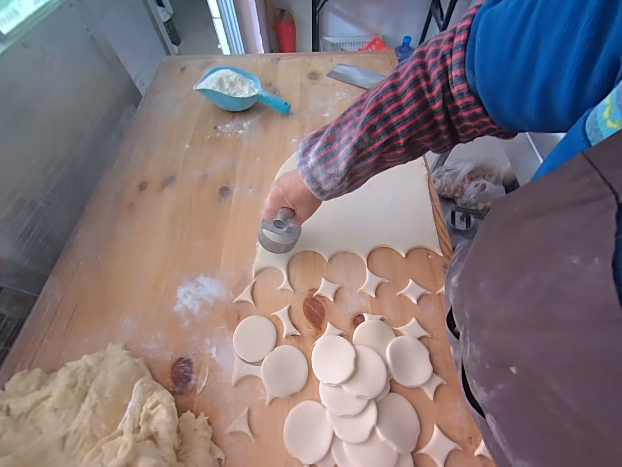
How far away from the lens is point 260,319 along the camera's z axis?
0.457 meters

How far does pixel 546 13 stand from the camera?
0.617ft

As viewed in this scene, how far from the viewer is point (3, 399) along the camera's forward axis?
0.342 meters

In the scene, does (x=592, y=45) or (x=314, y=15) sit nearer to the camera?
(x=592, y=45)

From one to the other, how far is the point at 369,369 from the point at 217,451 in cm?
24.1

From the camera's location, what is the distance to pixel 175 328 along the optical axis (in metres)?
0.458

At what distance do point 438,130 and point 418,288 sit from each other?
27.3 centimetres

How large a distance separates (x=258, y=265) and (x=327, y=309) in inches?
6.05

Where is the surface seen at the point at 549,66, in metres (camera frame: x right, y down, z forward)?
(0.173, -0.121, 0.191)

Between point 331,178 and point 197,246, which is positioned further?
point 197,246

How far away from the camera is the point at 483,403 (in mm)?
231

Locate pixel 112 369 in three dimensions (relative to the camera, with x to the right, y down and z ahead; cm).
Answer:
(-28.9, 19.8, 38.5)

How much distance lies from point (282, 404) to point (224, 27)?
6.596ft

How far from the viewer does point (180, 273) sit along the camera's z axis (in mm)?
508

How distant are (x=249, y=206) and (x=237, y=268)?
145 millimetres

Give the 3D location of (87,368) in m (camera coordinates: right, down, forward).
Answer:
(-0.317, 0.192, 0.375)

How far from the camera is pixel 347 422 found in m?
0.367

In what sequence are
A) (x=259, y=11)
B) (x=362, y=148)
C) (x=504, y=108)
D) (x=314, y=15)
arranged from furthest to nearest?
(x=314, y=15) > (x=259, y=11) > (x=362, y=148) > (x=504, y=108)

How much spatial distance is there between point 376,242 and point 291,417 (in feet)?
1.071

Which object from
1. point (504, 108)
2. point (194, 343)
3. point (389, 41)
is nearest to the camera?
point (504, 108)

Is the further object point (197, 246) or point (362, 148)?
point (197, 246)

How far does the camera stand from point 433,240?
0.521 meters

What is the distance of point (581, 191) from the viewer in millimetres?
163
